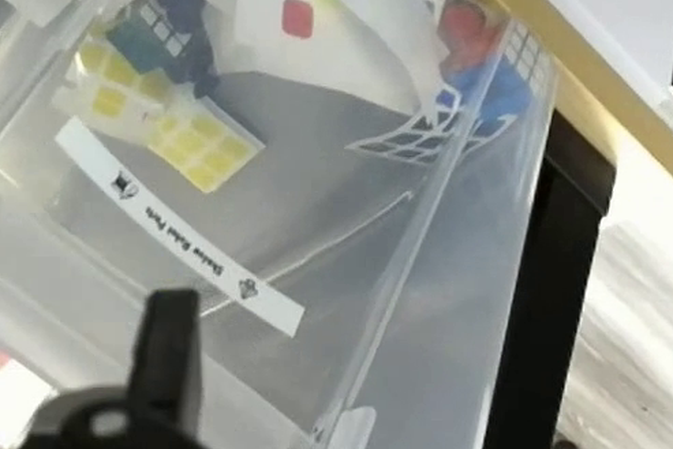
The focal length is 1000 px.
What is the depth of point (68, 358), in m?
0.23
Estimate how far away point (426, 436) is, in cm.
30.8
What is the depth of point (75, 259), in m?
0.25
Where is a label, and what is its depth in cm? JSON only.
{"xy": [172, 227], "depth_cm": 30.4}
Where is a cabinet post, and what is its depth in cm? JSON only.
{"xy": [550, 321], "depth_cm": 46.1}
